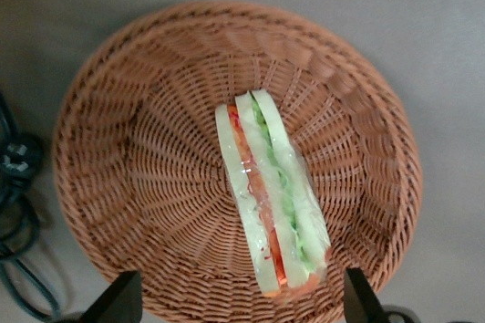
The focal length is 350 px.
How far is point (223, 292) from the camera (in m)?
0.340
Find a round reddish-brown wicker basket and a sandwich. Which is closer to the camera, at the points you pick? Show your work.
Round reddish-brown wicker basket: at (137, 191), depth ≈ 32.9 cm
Sandwich: at (271, 198), depth ≈ 23.0 cm
Comparison: 23.0 < 32.9
Answer: sandwich
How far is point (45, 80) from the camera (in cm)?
31.6
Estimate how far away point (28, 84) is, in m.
0.319
